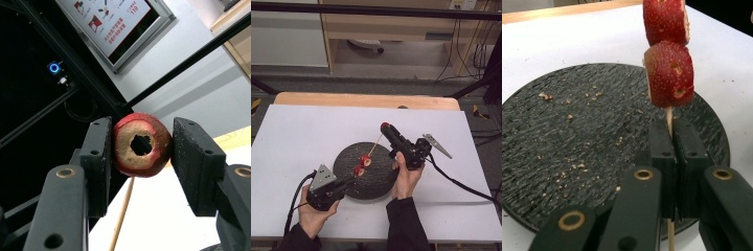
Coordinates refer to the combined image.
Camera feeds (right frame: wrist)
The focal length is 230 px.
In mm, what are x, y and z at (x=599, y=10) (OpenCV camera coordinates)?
(-57, -241, 475)

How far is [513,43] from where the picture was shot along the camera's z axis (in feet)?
1.107

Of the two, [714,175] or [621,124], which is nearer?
[714,175]

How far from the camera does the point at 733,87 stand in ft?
1.020

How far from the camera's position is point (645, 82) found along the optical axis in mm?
270

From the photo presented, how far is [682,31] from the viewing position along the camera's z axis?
91 mm

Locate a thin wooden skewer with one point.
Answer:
(669, 118)

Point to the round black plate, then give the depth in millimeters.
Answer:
(554, 137), 206 millimeters

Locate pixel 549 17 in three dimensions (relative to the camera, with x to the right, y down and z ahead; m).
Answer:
(-0.151, -0.212, 0.453)

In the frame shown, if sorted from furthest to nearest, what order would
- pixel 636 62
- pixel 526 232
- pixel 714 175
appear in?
1. pixel 636 62
2. pixel 526 232
3. pixel 714 175

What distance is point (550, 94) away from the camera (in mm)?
240

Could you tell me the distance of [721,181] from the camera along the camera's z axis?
0.066 meters

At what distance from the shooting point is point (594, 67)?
27.3 cm

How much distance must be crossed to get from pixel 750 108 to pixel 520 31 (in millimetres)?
360

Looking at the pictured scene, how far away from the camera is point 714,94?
0.294m

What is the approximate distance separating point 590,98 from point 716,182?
0.200 m

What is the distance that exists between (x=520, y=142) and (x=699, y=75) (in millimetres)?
248

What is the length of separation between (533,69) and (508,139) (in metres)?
0.135

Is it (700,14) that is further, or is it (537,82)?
(700,14)
